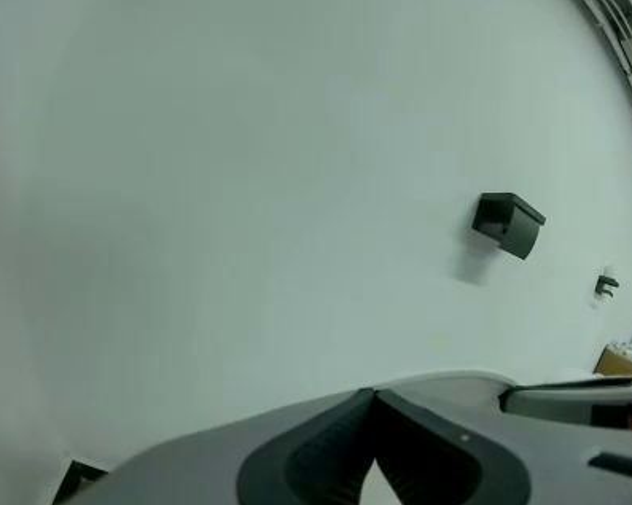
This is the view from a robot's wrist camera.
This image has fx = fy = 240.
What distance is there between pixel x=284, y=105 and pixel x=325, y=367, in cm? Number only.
54.7
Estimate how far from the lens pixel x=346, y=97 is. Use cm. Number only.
43.5
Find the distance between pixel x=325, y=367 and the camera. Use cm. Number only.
52.1
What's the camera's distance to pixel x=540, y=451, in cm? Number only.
3.4
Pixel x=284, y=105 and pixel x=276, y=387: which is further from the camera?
pixel x=276, y=387
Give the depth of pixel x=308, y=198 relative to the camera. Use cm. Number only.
45.7
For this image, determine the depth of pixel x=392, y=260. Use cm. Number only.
50.5
